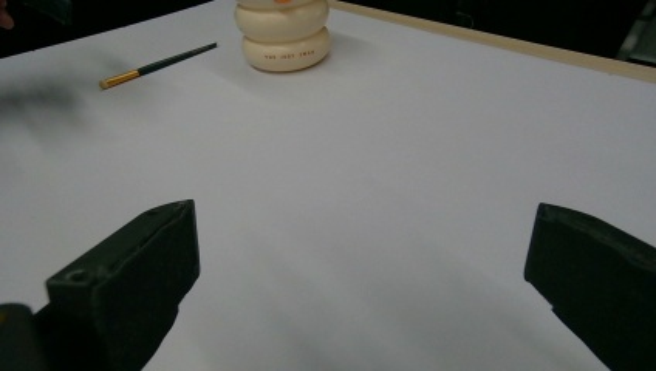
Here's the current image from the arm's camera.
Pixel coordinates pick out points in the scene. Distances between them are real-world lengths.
How far is it from pixel x=466, y=201 over to pixel x=119, y=326? Tell me briefly.
Answer: Roughly 20.3cm in a straight line.
How far is it from pixel x=155, y=141 over to pixel x=300, y=132? Tell me briefly.
Answer: Roughly 12.9cm in a straight line.
How far is it from pixel x=84, y=54 over to pixel x=266, y=152? Tell me briefly.
Answer: Roughly 37.9cm in a straight line.
Range to pixel x=155, y=141? Tell me briefly.
Answer: Roughly 29.6cm from the viewpoint.
Checking: how far is pixel x=452, y=343 from my camera right now? Tell me briefly.
Answer: Maybe 15.5cm.
does pixel x=84, y=54 sit closer to the lens than pixel x=466, y=201 does
True or false?
Answer: False
